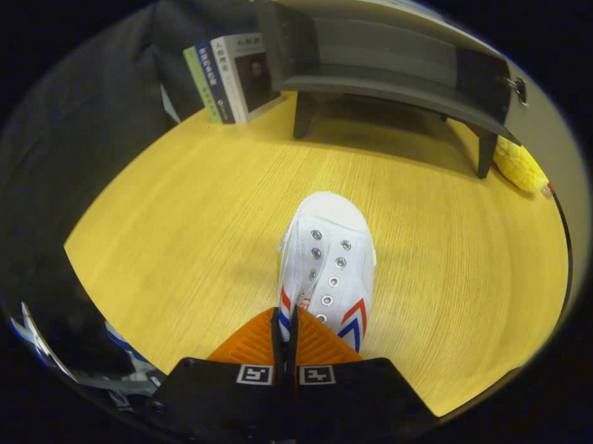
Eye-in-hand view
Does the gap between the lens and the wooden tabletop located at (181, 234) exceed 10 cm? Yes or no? Yes.
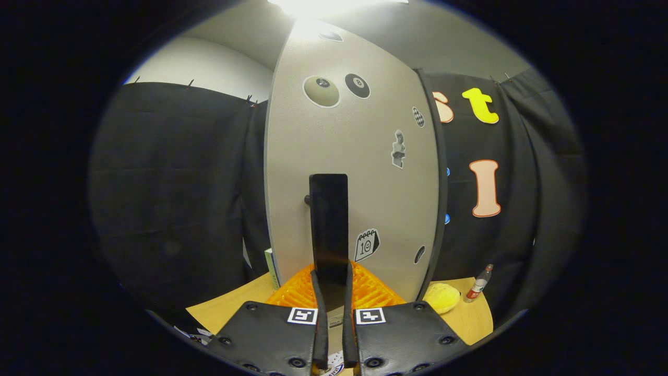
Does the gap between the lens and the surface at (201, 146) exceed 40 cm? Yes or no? Yes.
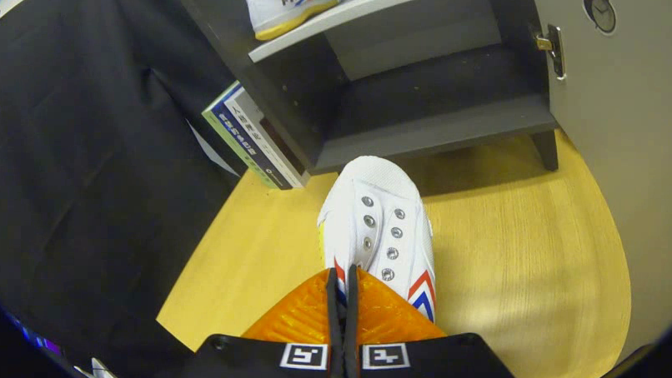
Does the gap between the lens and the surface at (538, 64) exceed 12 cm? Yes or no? Yes.
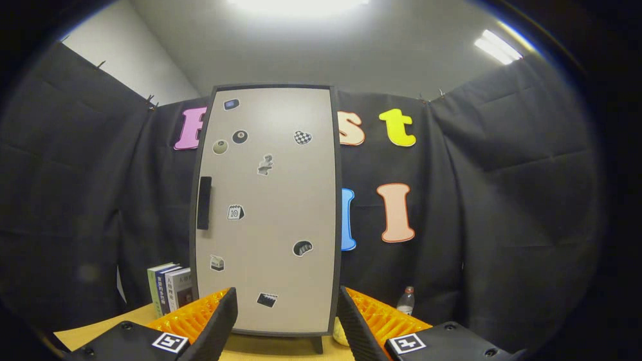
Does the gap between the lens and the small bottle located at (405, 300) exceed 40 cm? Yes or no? Yes.
